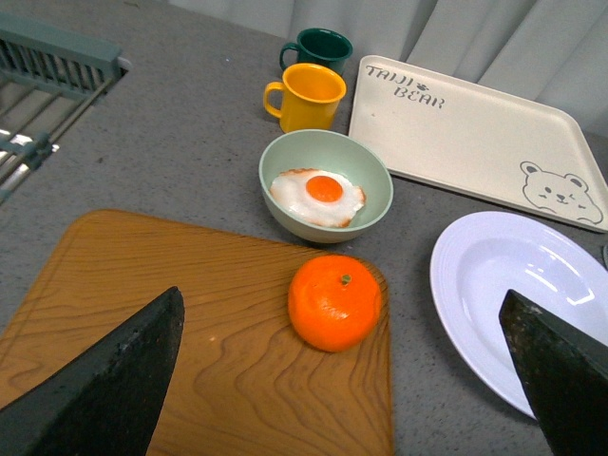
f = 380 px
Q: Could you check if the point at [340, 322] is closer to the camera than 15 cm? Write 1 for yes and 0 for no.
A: 0
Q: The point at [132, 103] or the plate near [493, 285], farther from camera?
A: The point at [132, 103].
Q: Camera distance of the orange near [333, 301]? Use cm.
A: ~27.7 cm.
